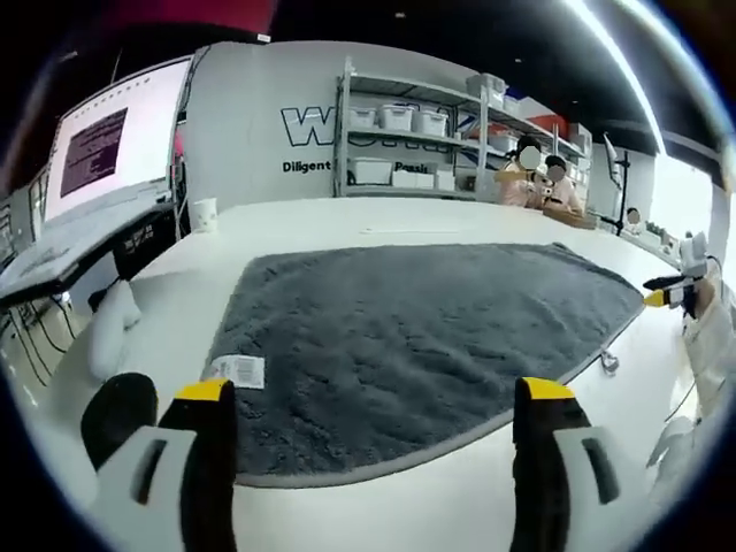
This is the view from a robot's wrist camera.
nearest to cam (the grey towel @ 426,334|the small white tag @ 237,370): the small white tag
farther item, the spot at 500,377 vs the spot at 401,116: the spot at 401,116
the spot at 386,234 distance from lens: 509 mm
spatial distance the grey towel @ 426,334 to the small white tag @ 237,370: 159 mm
camera depth of the spot at 403,191: 2335 mm
farther from viewpoint the spot at 358,459 vs the spot at 268,236: the spot at 268,236
the spot at 437,476 camera distance: 94 mm
